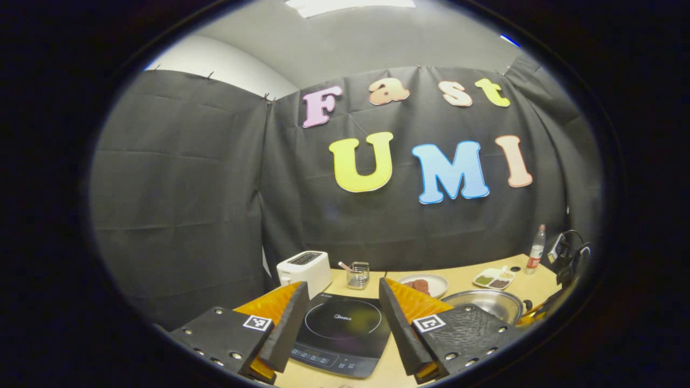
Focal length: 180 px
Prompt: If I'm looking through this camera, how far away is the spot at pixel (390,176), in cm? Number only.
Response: 84.2

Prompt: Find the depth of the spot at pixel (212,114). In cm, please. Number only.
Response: 78.3

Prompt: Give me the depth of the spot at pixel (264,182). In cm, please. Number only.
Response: 107.7

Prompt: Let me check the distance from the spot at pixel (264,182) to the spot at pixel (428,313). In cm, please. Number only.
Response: 118.2

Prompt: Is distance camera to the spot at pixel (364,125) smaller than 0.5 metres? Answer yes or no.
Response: No.

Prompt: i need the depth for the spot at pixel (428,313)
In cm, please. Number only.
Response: 7.8

